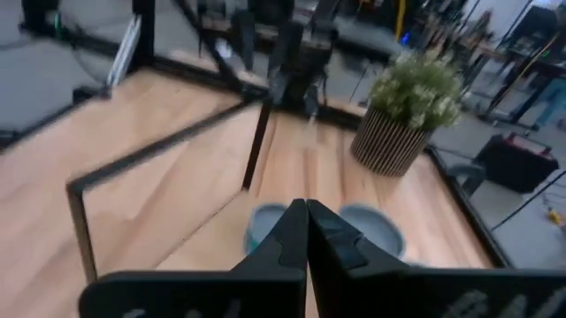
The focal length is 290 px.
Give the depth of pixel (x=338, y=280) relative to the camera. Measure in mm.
68 mm.
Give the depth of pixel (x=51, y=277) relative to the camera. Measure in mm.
271 mm.
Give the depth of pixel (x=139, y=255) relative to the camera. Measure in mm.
312 mm.
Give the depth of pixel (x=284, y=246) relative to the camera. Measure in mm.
68 mm.
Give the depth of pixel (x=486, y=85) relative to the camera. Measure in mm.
4023 mm.
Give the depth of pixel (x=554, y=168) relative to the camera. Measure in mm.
2338 mm.
